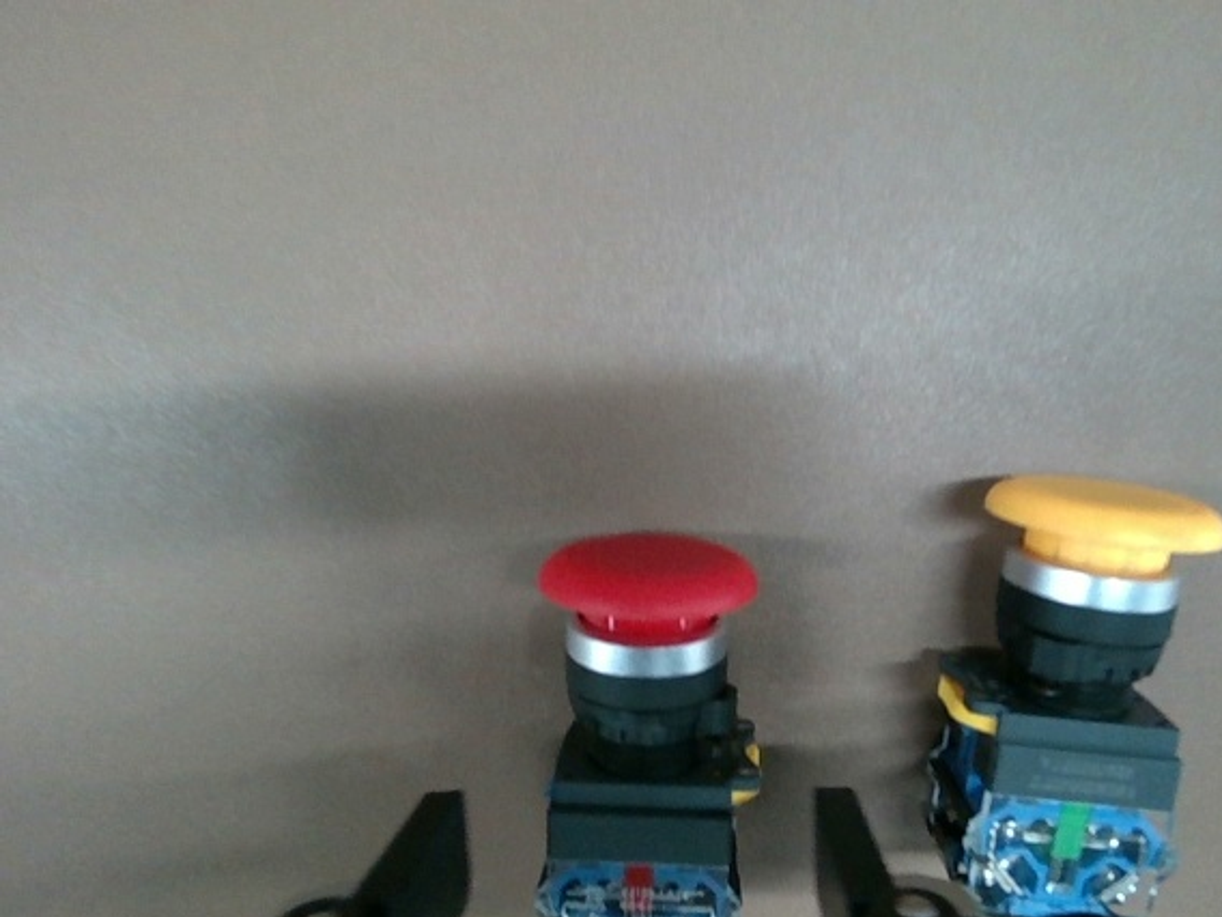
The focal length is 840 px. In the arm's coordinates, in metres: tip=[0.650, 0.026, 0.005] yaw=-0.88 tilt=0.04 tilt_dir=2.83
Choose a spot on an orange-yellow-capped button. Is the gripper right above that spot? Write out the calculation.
Orange-yellow-capped button: at (1115, 528)
Where the gripper would land: (638, 823)
Offset right in the image ≈ 0.081 m
Offset up in the image ≈ 0.060 m
Image right, in the arm's axes = (cos(yaw), sin(yaw)) = (cos(-0.88), sin(-0.88)) = (0.637, -0.771)
Image up, in the arm's axes = (-sin(yaw), cos(yaw)) = (0.771, 0.637)
Move = offset right × image right + offset up × image up = 0.081 × (0.637, -0.771) + 0.060 × (0.771, 0.637) = (0.098, -0.024) m
Target = tip + move = (0.650, 0.026) + (0.098, -0.024) = (0.748, 0.002) m
Length of the move = √(0.098² + (-0.024)²) = 0.101 m
Lined up (within 0.02 m)? 0.101 ≥ 0.02, so no
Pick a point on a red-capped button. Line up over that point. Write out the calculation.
Red-capped button: at (648, 586)
Where the gripper would land: (638, 823)
Offset right in the image ≈ 0.004 m
Offset up in the image ≈ 0.051 m
Image right, in the arm's axes = (cos(yaw), sin(yaw)) = (cos(-0.88), sin(-0.88)) = (0.637, -0.771)
Image up, in the arm's axes = (-sin(yaw), cos(yaw)) = (0.771, 0.637)
Move = offset right × image right + offset up × image up = 0.004 × (0.637, -0.771) + 0.051 × (0.771, 0.637) = (0.042, 0.029) m
Target = tip + move = (0.650, 0.026) + (0.042, 0.029) = (0.692, 0.055) m
Length of the move = √(0.042² + 0.029²) = 0.051 m
Lined up before the move (within 0.02 m)? 0.051 ≥ 0.02, so no
